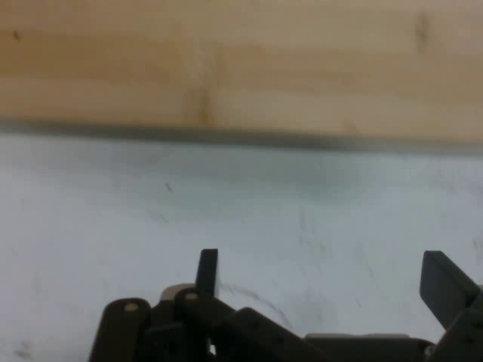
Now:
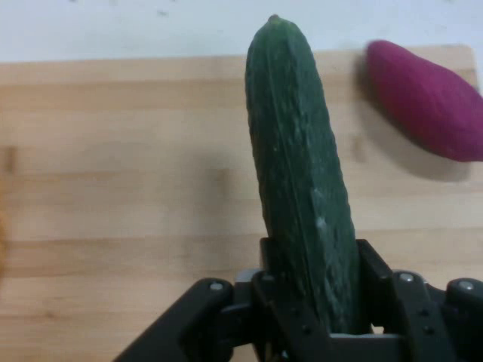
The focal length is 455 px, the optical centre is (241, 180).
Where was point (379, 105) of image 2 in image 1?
out of view
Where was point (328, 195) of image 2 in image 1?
out of view
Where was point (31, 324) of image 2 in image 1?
out of view
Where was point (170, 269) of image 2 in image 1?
out of view
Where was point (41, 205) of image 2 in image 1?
out of view
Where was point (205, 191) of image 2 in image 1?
out of view
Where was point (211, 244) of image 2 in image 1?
out of view
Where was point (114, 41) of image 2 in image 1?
out of view
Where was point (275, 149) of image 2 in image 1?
out of view
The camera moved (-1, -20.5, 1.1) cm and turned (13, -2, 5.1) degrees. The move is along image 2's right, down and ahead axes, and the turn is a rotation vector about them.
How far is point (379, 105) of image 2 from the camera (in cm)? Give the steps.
In image 1: out of view, so can't triangulate
Estimated depth ≈ 33.3 cm
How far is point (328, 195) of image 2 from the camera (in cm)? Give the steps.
In image 1: out of view, so can't triangulate
Estimated depth ≈ 15.6 cm
